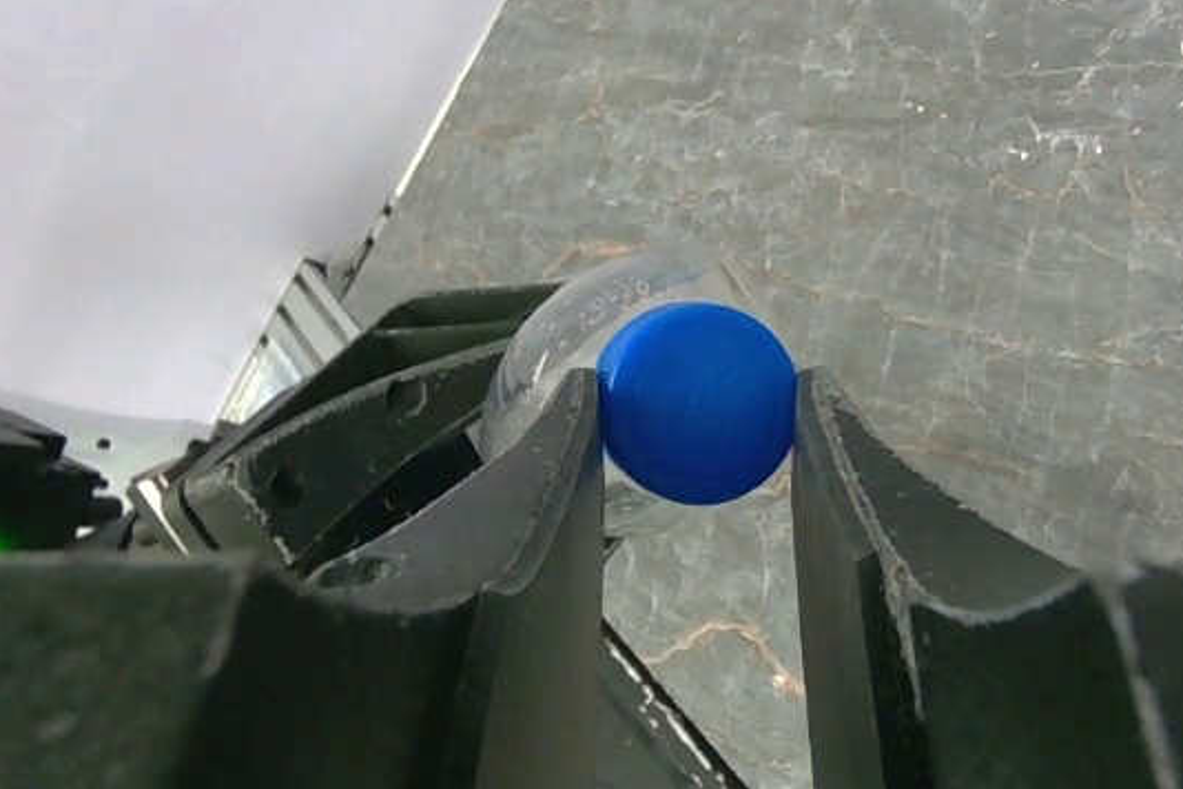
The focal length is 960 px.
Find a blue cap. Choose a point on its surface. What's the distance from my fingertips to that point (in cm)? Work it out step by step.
Where the fingertips would meet: pixel (705, 388), depth ≈ 15.0 cm
Blue cap: pixel (696, 375), depth ≈ 13.6 cm
Forward = object depth - fingertip depth = 13.6 - 15.0 = -1.4 cm
Right of the fingertips ≈ -0.1 cm
Down from the fingertips ≈ -0.3 cm
Distance = sqrt(forward^2 + right^2 + down^2) = sqrt((-1.4)^2 + (-0.1)^2 + (-0.3)^2) = 1.4 cm
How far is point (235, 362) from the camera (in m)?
0.788
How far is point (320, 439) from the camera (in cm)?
18.5
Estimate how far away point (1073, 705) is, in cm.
3.7
